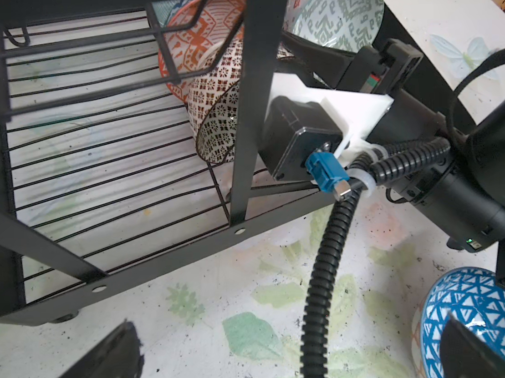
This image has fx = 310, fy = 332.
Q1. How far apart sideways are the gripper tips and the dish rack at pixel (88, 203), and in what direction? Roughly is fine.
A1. Left: 18 cm.

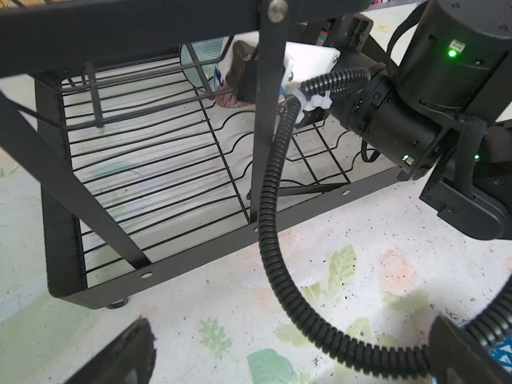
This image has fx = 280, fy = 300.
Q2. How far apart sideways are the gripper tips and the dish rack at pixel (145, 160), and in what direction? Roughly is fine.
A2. Left: 17 cm.

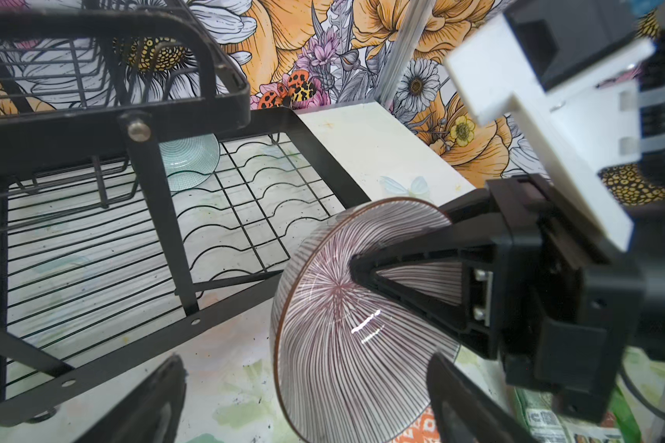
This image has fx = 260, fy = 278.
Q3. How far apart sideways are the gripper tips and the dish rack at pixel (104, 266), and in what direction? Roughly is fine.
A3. Left: 24 cm.

